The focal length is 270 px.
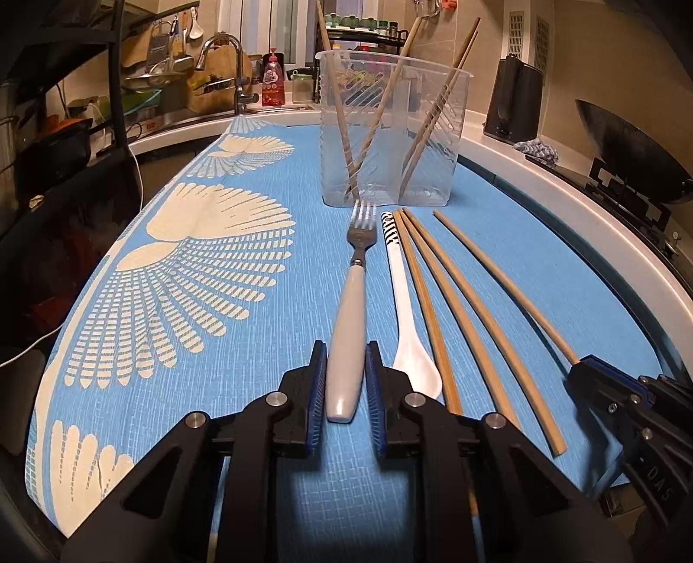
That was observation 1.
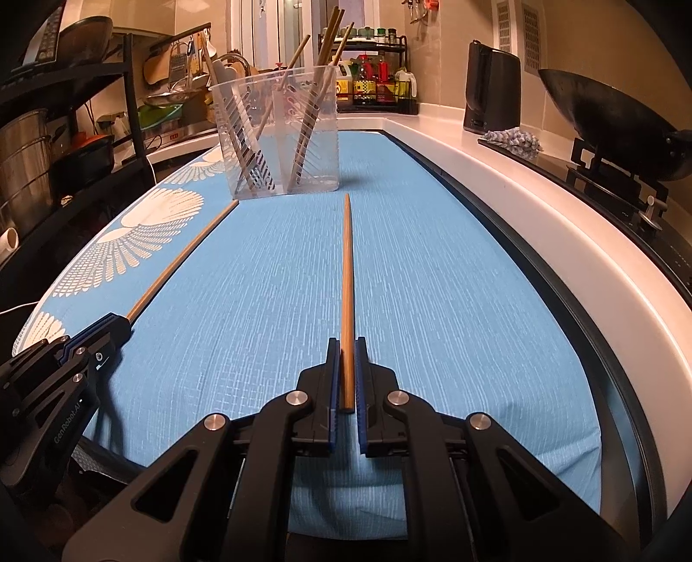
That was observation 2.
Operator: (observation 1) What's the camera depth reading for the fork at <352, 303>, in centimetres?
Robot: About 14.7 centimeters.
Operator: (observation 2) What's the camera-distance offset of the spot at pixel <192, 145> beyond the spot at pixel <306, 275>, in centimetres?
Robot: About 48.6 centimeters.
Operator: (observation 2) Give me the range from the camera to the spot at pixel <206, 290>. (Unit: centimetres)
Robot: About 16.8 centimeters.
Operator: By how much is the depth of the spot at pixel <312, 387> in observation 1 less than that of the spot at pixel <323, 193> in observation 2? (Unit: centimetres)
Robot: 21.1 centimeters.
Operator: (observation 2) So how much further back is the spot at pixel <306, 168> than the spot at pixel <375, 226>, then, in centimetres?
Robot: About 6.2 centimeters.
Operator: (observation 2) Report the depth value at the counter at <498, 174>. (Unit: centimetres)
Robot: About 20.8 centimeters.
